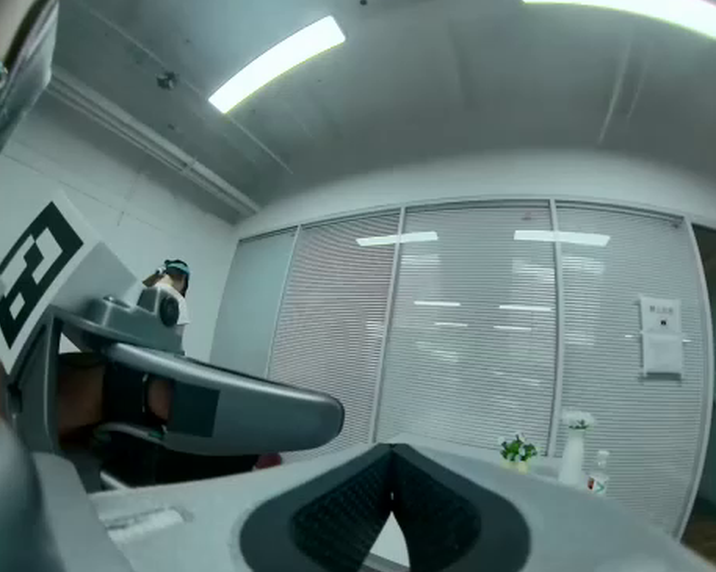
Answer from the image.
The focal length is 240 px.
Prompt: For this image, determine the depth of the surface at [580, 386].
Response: 898 mm

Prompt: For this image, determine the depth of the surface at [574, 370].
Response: 949 mm

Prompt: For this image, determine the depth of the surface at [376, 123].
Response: 2547 mm

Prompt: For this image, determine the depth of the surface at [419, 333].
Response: 1521 mm

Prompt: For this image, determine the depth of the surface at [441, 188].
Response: 1841 mm

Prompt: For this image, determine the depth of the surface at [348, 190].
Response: 2358 mm

